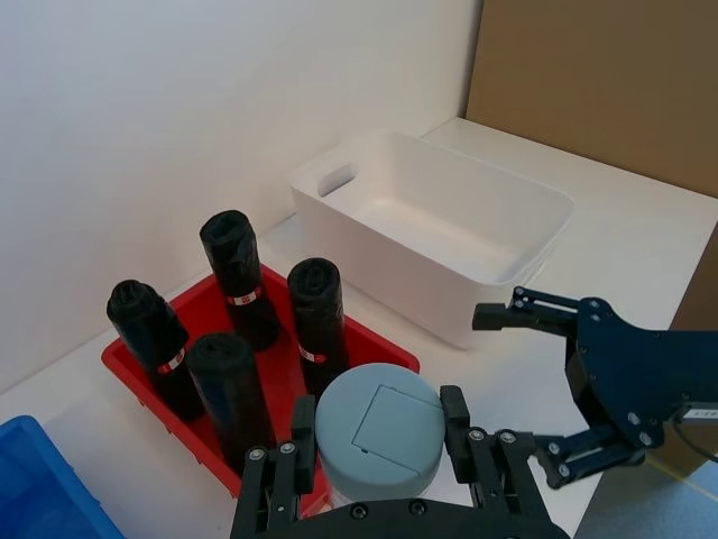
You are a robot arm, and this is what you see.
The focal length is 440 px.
How far away does the spot at (355, 271) sit from the point where this was shot?
Answer: around 523 mm
Please verify whether the lens is less than 1400 mm from the spot at (268, 121).
Answer: yes
does the camera sit more than 1000 mm from the spot at (116, 275)
Answer: no
please estimate depth for the spot at (258, 137)
Answer: around 550 mm
Nearer to camera: the spot at (68, 300), or the spot at (307, 115)?
Answer: the spot at (68, 300)
is the camera less than 1000 mm away from the spot at (472, 210)
Answer: yes
